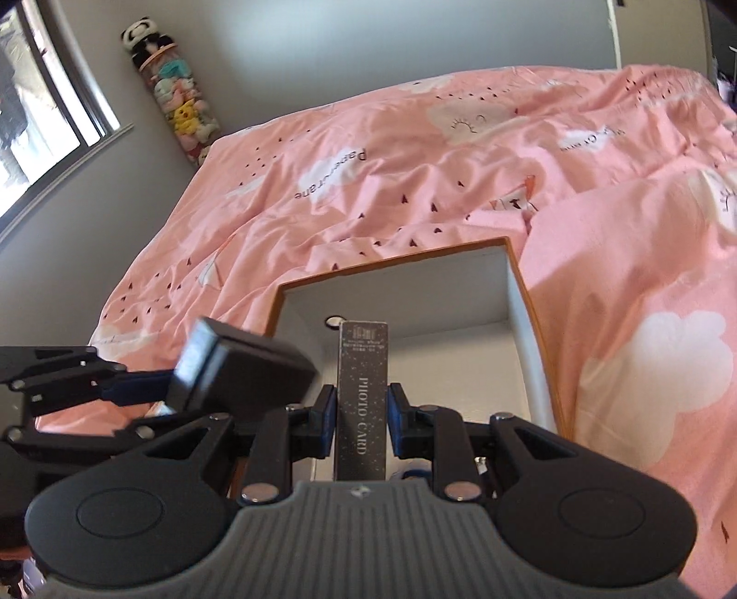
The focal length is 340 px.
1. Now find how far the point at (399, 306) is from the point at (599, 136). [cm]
54.0 centimetres
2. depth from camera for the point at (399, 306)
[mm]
340 millimetres
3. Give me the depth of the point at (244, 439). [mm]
84 millimetres
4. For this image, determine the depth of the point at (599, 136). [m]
0.476 metres
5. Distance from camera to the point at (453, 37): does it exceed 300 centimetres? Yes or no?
no
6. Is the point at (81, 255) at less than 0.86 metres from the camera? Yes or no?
no
